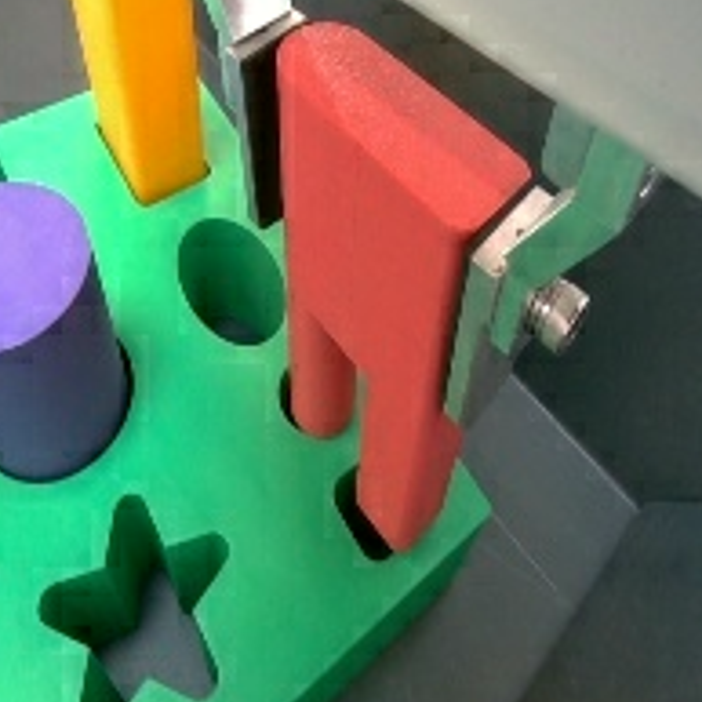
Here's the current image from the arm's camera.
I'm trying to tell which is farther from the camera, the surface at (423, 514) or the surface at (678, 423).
The surface at (678, 423).
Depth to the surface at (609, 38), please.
7 centimeters.
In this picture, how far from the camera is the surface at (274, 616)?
17 centimeters.
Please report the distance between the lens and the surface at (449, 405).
13 centimeters.
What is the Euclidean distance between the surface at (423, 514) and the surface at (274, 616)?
5 centimeters.
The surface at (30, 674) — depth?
15 centimeters.
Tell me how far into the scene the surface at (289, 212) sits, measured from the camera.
15 centimeters.
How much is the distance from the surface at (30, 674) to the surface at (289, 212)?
12 centimeters.
